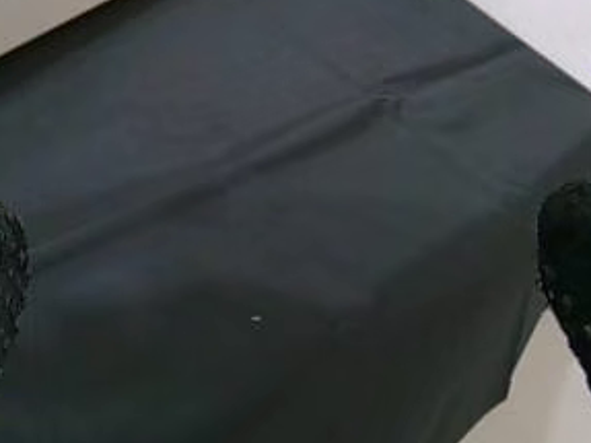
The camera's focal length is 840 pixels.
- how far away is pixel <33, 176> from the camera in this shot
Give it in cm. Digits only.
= 24.0
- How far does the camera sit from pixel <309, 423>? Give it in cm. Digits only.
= 23.0
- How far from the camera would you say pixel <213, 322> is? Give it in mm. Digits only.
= 231
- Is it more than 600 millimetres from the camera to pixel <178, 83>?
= nope
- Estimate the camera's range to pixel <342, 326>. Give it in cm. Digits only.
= 25.3
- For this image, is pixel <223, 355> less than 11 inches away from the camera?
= yep
